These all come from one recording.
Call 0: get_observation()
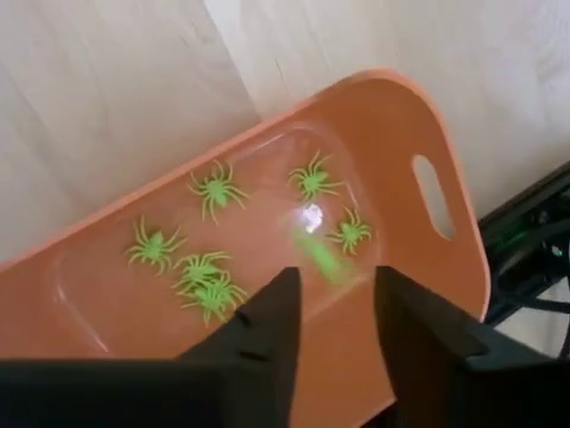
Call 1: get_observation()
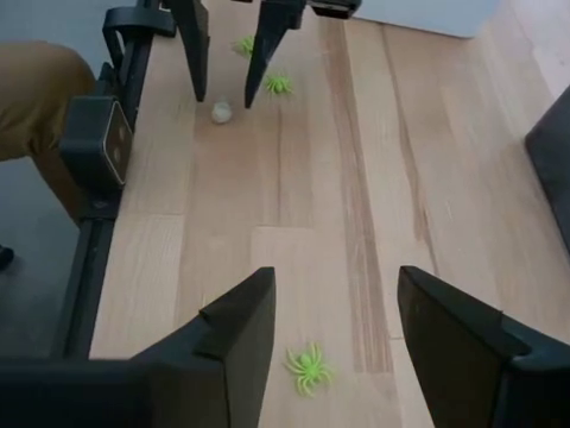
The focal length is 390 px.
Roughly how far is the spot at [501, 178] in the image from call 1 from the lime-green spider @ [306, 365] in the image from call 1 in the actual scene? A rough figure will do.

Roughly 248 mm

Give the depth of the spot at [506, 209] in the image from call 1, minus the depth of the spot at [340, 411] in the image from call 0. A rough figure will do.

134 mm

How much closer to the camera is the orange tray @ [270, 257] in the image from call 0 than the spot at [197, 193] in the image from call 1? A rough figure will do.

49 mm

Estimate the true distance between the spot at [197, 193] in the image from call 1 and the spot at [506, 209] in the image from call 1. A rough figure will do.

Roughly 266 mm

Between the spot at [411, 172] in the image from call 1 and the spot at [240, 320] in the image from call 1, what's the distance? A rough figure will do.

Roughly 297 mm

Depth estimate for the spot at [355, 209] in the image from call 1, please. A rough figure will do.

Roughly 314 mm

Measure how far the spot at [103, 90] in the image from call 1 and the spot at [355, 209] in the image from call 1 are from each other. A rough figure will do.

Roughly 204 mm

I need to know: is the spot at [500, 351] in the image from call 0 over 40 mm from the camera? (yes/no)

Yes

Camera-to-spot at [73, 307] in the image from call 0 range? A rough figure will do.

Roughly 228 mm

